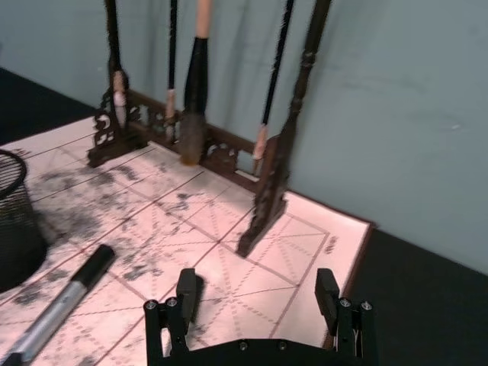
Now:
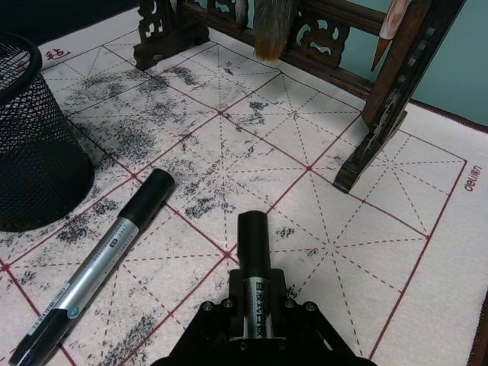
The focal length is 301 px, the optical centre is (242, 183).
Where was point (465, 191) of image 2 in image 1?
[325, 254]
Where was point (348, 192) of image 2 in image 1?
[245, 258]
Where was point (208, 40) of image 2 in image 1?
[147, 145]
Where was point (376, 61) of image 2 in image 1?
[254, 171]
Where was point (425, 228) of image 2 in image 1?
[296, 280]
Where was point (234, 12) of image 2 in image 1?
[165, 134]
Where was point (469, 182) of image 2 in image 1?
[328, 248]
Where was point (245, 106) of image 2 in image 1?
[173, 196]
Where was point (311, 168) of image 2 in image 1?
[220, 242]
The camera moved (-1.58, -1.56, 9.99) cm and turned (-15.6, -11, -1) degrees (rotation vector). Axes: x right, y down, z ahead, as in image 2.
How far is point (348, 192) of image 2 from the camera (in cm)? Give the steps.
Match in image 1: (245, 258)
Lens distortion: small
With the camera's turn undone = (245, 258) rotated by (15.6, 11, 1) degrees = (302, 175)
Disparity in x = 302 - 348 = -46 px
Pixels from centre = 302 - 242 = 60 px
Depth = (focal length * move right - pixels from centre * move ahead) / disparity = (301 * (-1.58) - 60 * 9.99) / (-46) = (-475.58 - 599.4) / (-46) = -1074.98 / (-46) = 23.4 cm
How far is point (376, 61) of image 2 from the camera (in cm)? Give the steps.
Match in image 1: (254, 171)
Lens distortion: small
With the camera's turn undone = (254, 171) rotated by (15.6, 11, 1) degrees = (317, 85)
Disparity in x = 317 - 376 = -59 px
Pixels from centre = 317 - 242 = 75 px
Depth = (focal length * move right - pixels from centre * move ahead) / disparity = (301 * (-1.58) - 75 * 9.99) / (-59) = (-475.58 - 749.25) / (-59) = -1224.83 / (-59) = 20.8 cm
